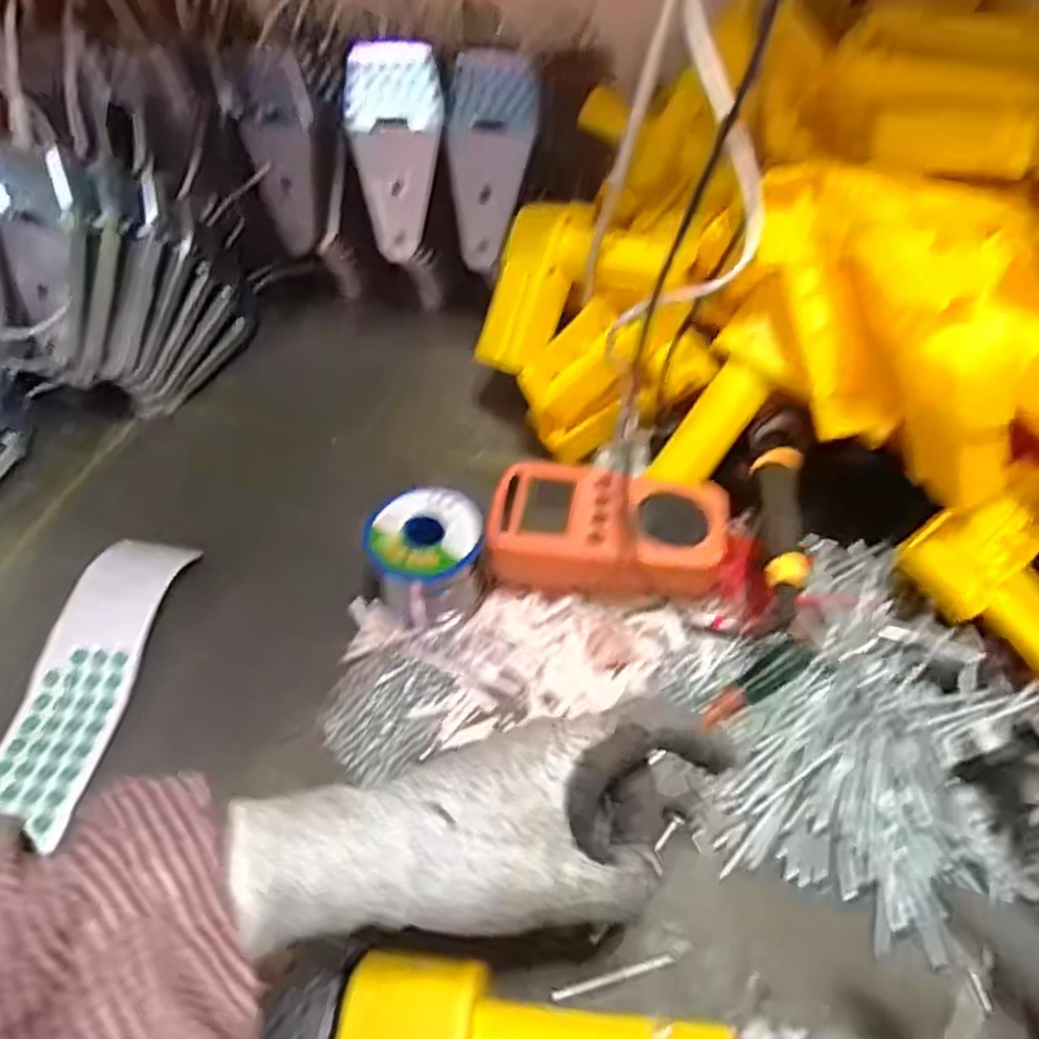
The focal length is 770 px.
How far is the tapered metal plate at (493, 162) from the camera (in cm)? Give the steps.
Endpoints: (502, 49), (479, 274)
Actual size: about 16.4 cm
Apparent size = sqrt((502 - 479)^2 + (274 - 49)^2) = 226 px
Distance = focal length * actual size / apparent size = 770 * 16.4 / 226 = 55.9 cm
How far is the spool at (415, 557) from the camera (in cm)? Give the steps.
Endpoints: (423, 486), (423, 628)
Actual size: about 8.3 cm
Apparent size = 628 - 486 = 142 px
Distance = focal length * actual size / apparent size = 770 * 8.3 / 142 = 45.0 cm
